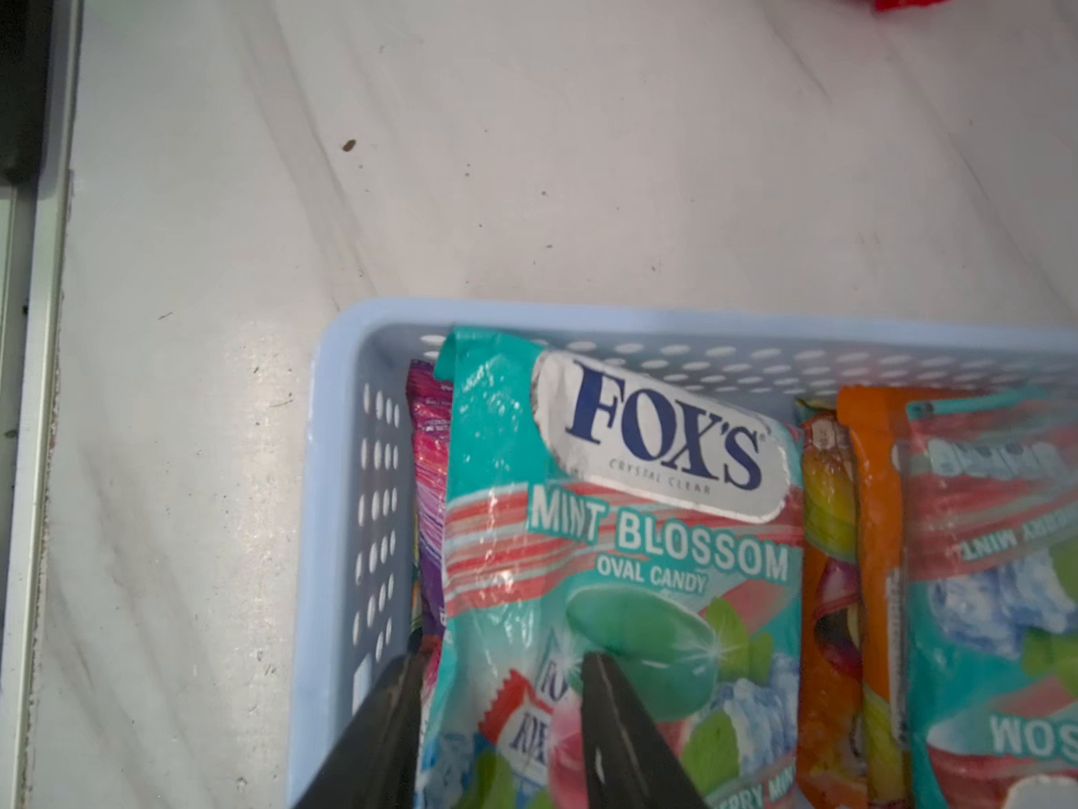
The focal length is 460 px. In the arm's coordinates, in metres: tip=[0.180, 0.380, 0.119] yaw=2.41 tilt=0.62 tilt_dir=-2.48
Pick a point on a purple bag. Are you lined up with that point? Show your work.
Purple bag: pixel (427, 461)
Going straight down, the gripper lands at: (494, 651)
Offset right in the image ≈ -0.018 m
Offset up in the image ≈ 0.044 m
Image right, in the arm's axes = (cos(yaw), sin(yaw)) = (cos(2.41), sin(2.41)) = (-0.744, 0.668)
Image up, in the arm's axes = (-sin(yaw), cos(yaw)) = (-0.668, -0.744)
Move = offset right × image right + offset up × image up = -0.018 × (-0.744, 0.668) + 0.044 × (-0.668, -0.744) = (-0.016, -0.045) m
Target = tip + move = (0.180, 0.380) + (-0.016, -0.045) = (0.164, 0.335) m
Length of the move = √((-0.016)² + (-0.045)²) = 0.048 m
Lined up (within 0.02 m)? 0.048 ≥ 0.02, so no
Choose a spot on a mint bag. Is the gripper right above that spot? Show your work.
Mint bag: pixel (610, 539)
Going straight down, the gripper lands at: (494, 651)
Offset right in the image ≈ 0.032 m
Offset up in the image ≈ 0.024 m
Image right, in the arm's axes = (cos(yaw), sin(yaw)) = (cos(2.41), sin(2.41)) = (-0.744, 0.668)
Image up, in the arm's axes = (-sin(yaw), cos(yaw)) = (-0.668, -0.744)
Move = offset right × image right + offset up × image up = 0.032 × (-0.744, 0.668) + 0.024 × (-0.668, -0.744) = (-0.040, 0.004) m
Target = tip + move = (0.180, 0.380) + (-0.040, 0.004) = (0.140, 0.384) m
Length of the move = √((-0.040)² + 0.004²) = 0.040 m
Lined up (within 0.02 m)? 0.040 ≥ 0.02, so no
